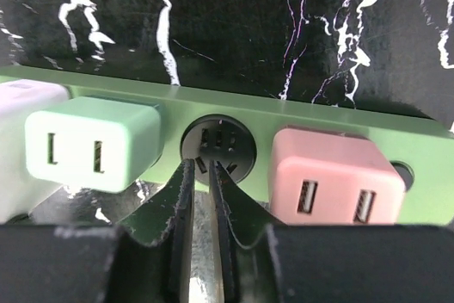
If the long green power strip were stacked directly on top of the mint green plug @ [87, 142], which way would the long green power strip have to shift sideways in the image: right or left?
Left.

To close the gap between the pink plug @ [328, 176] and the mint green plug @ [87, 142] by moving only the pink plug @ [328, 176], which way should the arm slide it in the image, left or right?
Left.

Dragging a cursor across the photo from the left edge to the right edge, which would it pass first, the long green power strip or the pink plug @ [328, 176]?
The pink plug.

